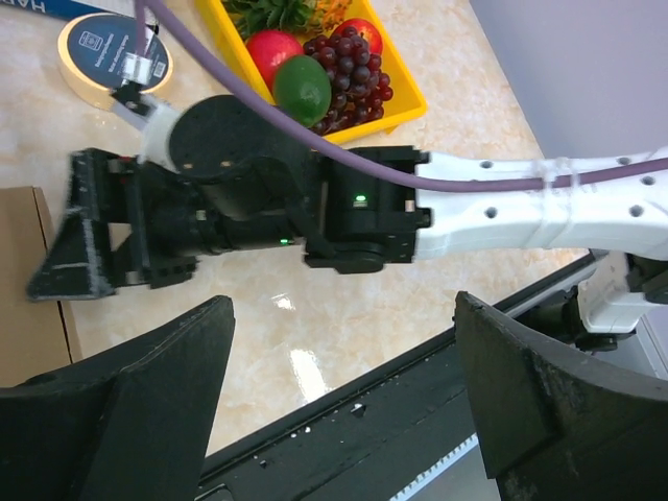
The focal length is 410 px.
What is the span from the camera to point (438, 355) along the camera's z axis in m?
0.551

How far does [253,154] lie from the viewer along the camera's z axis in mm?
212

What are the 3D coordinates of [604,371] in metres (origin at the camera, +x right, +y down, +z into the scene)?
(0.052, 0.023, 0.079)

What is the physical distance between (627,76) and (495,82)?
223 mm

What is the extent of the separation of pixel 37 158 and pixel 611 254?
22.61 inches

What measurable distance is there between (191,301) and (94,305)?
0.292 feet

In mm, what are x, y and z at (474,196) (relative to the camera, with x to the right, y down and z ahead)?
(87, -35, 261)

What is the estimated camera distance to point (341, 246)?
273mm

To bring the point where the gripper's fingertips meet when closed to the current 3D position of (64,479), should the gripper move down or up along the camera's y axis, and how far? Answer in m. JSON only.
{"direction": "down", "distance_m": 0.017}

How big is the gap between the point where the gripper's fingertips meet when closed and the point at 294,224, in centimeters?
12.3

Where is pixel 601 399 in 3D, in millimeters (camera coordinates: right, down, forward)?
(41, 23, 62)

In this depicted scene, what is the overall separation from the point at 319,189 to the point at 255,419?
0.269 meters

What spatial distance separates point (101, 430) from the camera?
6.9 cm

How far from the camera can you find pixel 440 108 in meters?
0.710

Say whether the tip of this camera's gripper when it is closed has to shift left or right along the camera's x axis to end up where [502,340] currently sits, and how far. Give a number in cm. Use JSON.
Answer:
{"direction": "right", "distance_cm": 4.0}

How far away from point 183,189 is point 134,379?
0.246 m

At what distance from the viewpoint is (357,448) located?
0.459m

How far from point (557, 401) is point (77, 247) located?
31.8 cm

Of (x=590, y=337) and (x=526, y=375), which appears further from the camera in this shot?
(x=590, y=337)

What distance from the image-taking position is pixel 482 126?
749 mm

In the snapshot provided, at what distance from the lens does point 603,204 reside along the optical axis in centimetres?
25.1

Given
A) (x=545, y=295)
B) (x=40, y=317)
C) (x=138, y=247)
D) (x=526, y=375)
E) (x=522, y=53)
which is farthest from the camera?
(x=522, y=53)

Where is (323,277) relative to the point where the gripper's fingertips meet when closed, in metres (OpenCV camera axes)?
(-0.021, 0.013, 0.358)

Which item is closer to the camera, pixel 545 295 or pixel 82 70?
pixel 82 70

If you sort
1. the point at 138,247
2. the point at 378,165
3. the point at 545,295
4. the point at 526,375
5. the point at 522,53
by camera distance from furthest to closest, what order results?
the point at 522,53
the point at 545,295
the point at 138,247
the point at 378,165
the point at 526,375

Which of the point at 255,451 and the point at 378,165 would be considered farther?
the point at 255,451

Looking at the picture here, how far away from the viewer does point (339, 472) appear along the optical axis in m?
0.442
